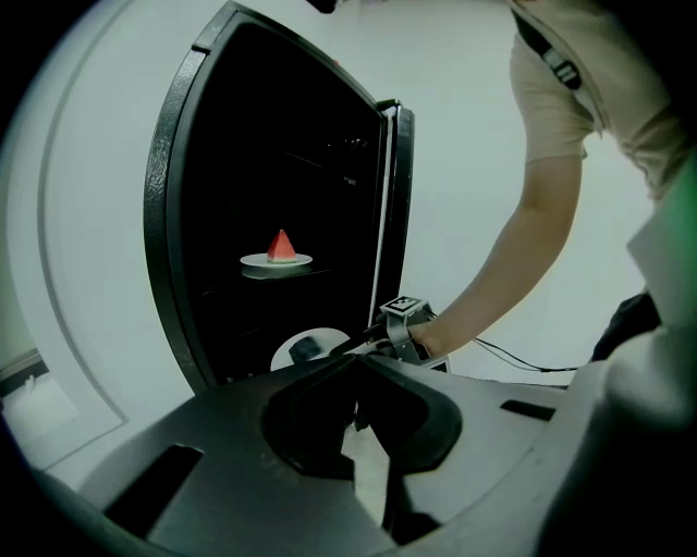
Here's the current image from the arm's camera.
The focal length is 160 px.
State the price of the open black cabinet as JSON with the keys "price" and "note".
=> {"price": null, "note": "The price can't be told from the photo."}
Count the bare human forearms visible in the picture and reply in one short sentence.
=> There is one bare forearm visible.
How far away does the spot at (326,333) sit from the point where this was shot?
=> around 0.317 m
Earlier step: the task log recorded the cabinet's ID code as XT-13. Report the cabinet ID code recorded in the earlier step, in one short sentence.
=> The recorded cabinet ID code is XT-13.
Check: the watermelon plate at (277,258) nearer than 0.45 m to camera?
=> yep
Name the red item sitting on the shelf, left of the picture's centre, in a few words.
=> A wedge of watermelon
Do you think the spot at (442,347) or the spot at (362,147) is closer to the camera?
=> the spot at (442,347)
